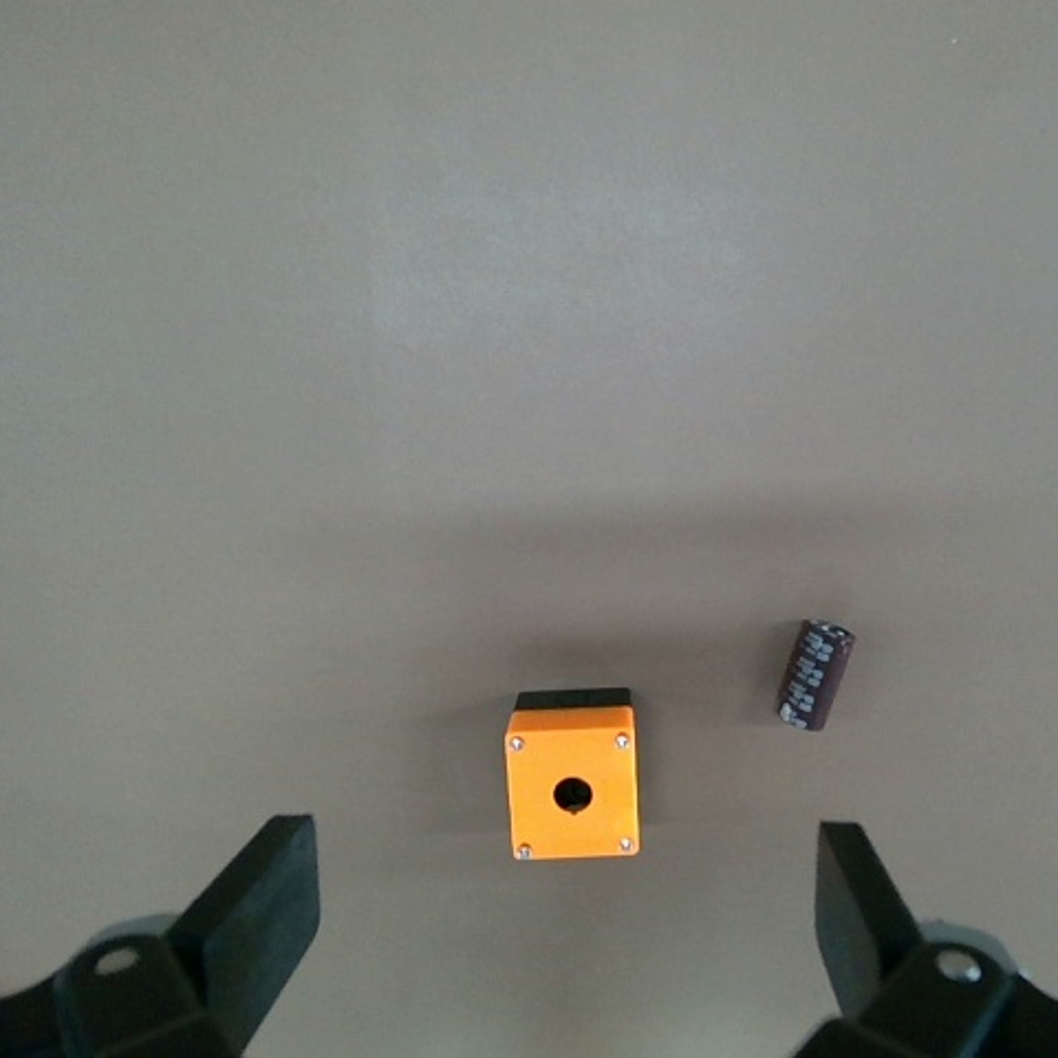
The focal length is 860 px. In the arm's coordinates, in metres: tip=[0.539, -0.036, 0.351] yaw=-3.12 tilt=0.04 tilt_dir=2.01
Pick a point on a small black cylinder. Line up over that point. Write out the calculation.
Small black cylinder: pixel (814, 671)
Going straight down, the gripper lands at: (597, 540)
Gap right in the image ~ 0.128 m
Gap up in the image ~ -0.077 m
Image right, in the arm's axes = (cos(yaw), sin(yaw)) = (cos(-3.12), sin(-3.12)) = (-1.000, -0.022)
Image up, in the arm's axes = (-sin(yaw), cos(yaw)) = (0.022, -1.000)
Move = gap right * image right + gap up * image up = 0.128 * (-1.000, -0.022) + (-0.077) * (0.022, -1.000) = (-0.130, 0.074) m
Goal = tip + move = (0.539, -0.036) + (-0.130, 0.074) = (0.409, 0.038) m
Distance to move = sqrt((-0.130)**2 + 0.074**2) = 0.150 m
Already lined up (within 0.02 m)? 0.150 >= 0.02, so no
